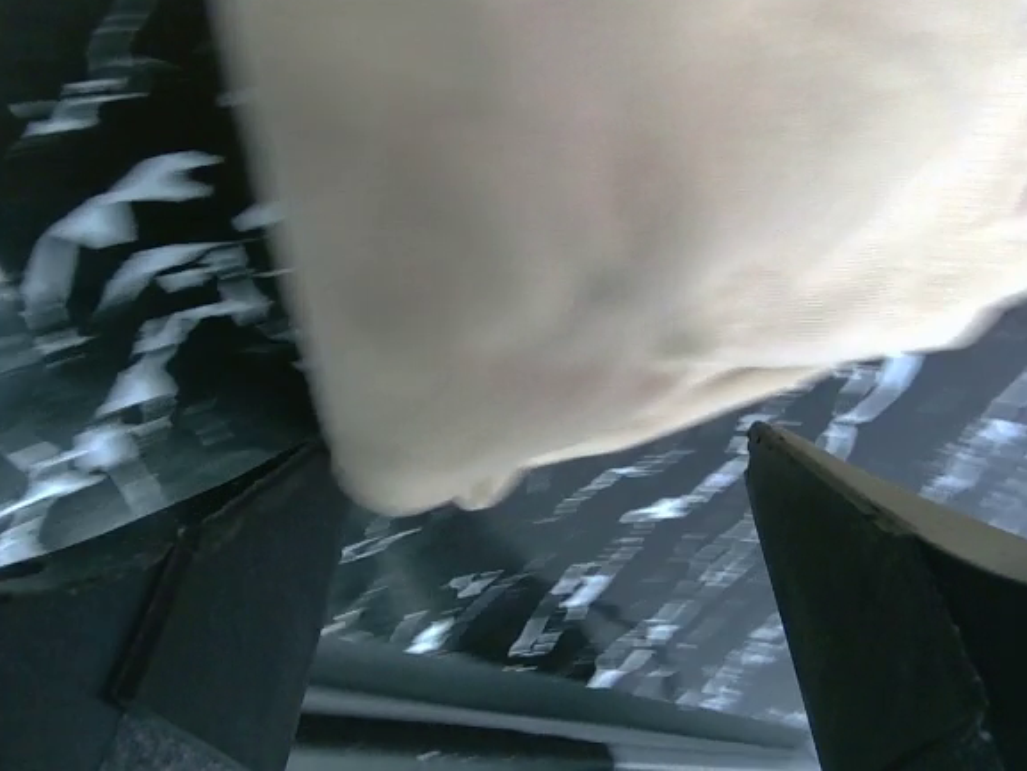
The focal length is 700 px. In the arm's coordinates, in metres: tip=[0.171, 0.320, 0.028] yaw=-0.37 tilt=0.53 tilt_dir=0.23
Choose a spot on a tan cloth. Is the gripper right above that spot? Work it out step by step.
Tan cloth: at (613, 175)
Spot straight below the gripper: (532, 426)
Offset right in the image ≈ 0.021 m
Offset up in the image ≈ 0.052 m
Image right, in the arm's axes = (cos(yaw), sin(yaw)) = (cos(-0.37), sin(-0.37)) = (0.932, -0.362)
Image up, in the arm's axes = (-sin(yaw), cos(yaw)) = (0.362, 0.932)
Move = offset right × image right + offset up × image up = 0.021 × (0.932, -0.362) + 0.052 × (0.362, 0.932) = (0.038, 0.041) m
Goal = tip + move = (0.171, 0.320) + (0.038, 0.041) = (0.209, 0.361) m
Length of the move = √(0.038² + 0.041²) = 0.056 m
Lined up (within 0.02 m)? 0.056 ≥ 0.02, so no
